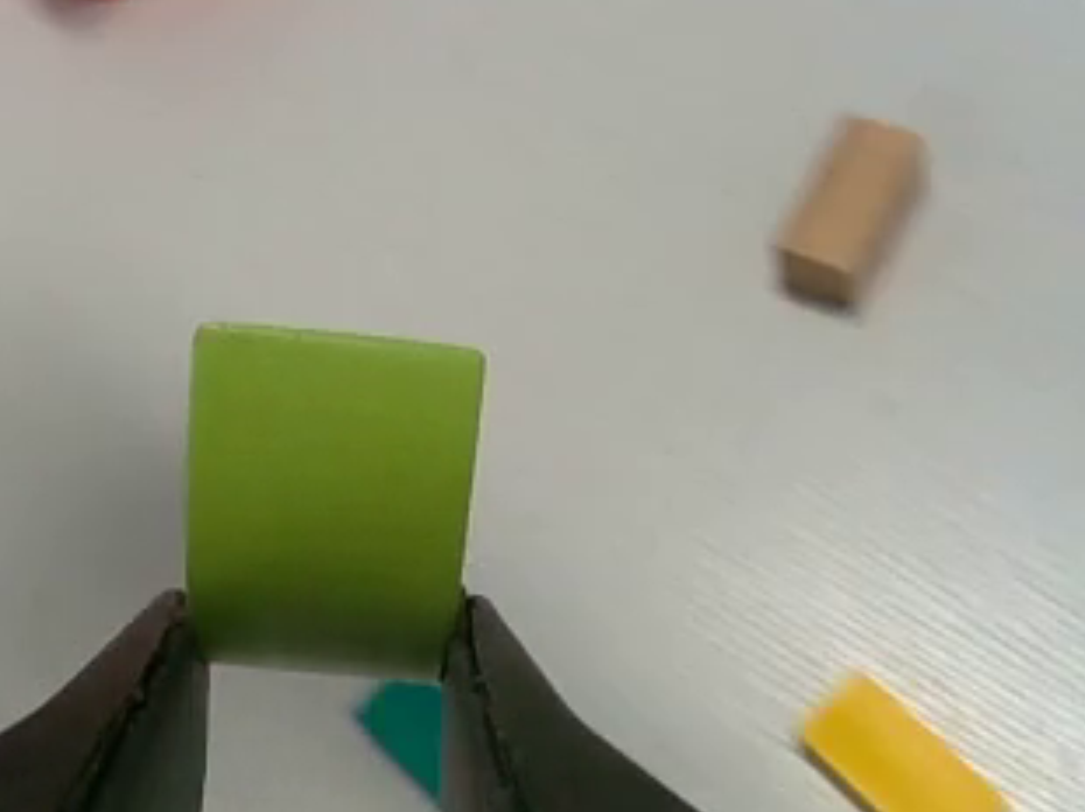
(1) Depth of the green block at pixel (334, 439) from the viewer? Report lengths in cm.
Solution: I'd say 11.8 centimeters.
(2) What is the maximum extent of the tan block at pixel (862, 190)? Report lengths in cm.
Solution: About 5.6 centimeters.
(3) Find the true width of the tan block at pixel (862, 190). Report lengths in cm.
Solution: I'd estimate 2.9 centimeters.
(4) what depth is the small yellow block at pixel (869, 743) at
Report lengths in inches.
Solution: Approximately 13.9 inches.
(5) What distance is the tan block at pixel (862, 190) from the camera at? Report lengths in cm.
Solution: The depth is 40.3 centimeters.
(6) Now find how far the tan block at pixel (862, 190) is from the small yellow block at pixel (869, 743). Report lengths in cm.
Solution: approx 16.2 centimeters
